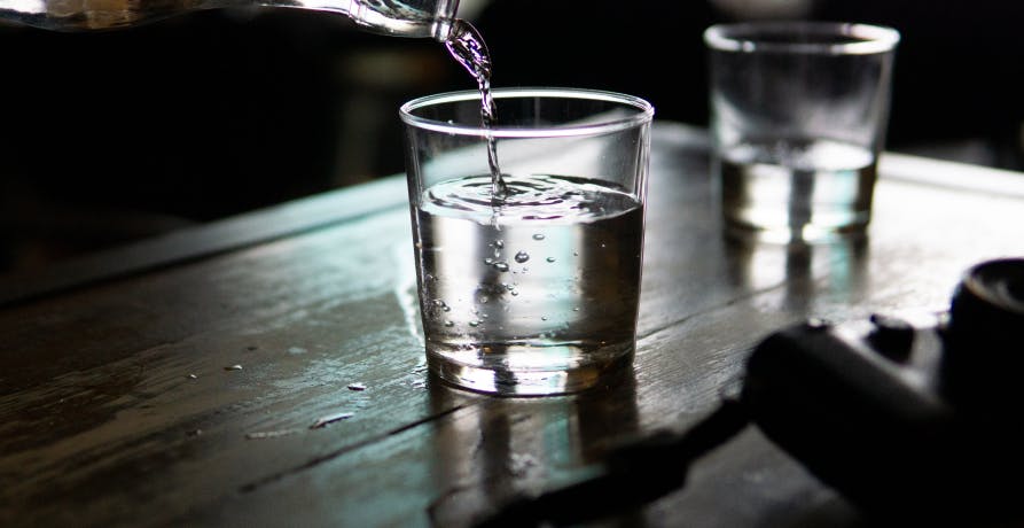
Seen from the camera, the stream of pouring water at (482, 75) lies at a depth of 58.3 centimeters.
The z-distance from the camera to the glass rim at (530, 131) is 52.1 centimeters.
For the spot at pixel (735, 171) versus the glass base at (530, 369), the deeper object is the spot at pixel (735, 171).
The camera is separated from the spot at pixel (421, 154) by 55.0 centimeters.
The actual distance between the glass rim at (530, 131) and the clear glass tumbler at (529, 235) is close to 3.4 centimeters.
